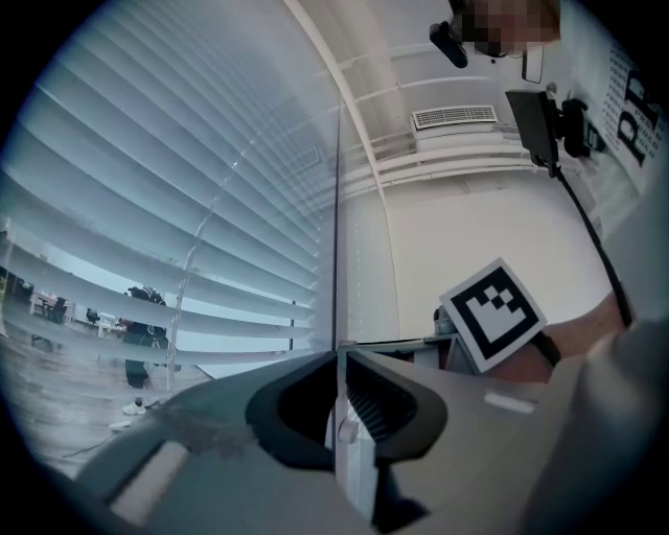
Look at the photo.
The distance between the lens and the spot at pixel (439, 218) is 1.493 meters.
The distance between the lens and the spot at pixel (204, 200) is 0.089 meters.
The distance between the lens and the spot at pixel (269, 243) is 0.148 meters.
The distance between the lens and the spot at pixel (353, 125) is 0.737 meters.
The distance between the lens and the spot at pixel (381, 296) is 0.640 meters.
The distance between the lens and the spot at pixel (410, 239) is 1.524 meters.
